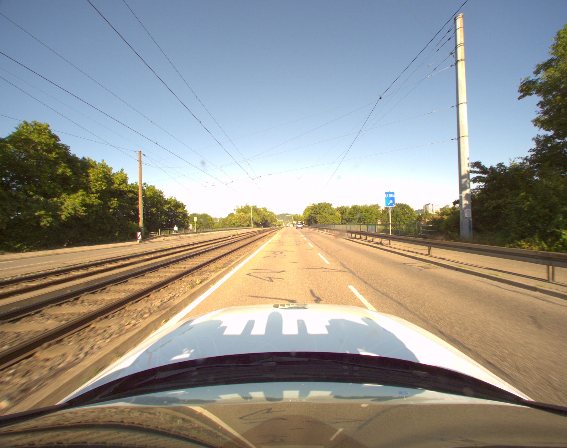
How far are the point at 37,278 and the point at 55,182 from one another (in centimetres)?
2318

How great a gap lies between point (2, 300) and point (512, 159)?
17550mm

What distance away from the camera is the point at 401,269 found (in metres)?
6.93

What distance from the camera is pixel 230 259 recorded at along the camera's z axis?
8.54m

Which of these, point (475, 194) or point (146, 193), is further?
point (146, 193)

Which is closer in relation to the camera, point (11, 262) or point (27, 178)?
point (11, 262)

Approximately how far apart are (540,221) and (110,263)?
56.9 feet

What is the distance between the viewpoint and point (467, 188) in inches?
460

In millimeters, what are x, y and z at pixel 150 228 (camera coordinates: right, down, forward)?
(-22051, 892, 34218)

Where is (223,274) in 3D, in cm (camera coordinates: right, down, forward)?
(-190, 151, 634)

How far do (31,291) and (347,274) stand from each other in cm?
791

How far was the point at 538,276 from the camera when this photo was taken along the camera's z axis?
5.15 m

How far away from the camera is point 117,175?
31.6 m

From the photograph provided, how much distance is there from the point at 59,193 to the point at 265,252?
2070cm

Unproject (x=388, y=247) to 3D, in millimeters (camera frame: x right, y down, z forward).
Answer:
(5638, 1351, 11867)

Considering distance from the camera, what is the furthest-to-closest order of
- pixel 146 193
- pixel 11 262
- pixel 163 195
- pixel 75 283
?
pixel 163 195 > pixel 146 193 > pixel 11 262 > pixel 75 283

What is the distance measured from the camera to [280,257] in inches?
386

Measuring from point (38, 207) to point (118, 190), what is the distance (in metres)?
12.0

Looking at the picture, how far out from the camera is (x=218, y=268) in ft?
22.4

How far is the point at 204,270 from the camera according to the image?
690 centimetres

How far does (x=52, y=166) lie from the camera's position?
19.4 m

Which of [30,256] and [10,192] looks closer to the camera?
[30,256]

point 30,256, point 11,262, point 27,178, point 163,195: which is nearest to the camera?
point 11,262
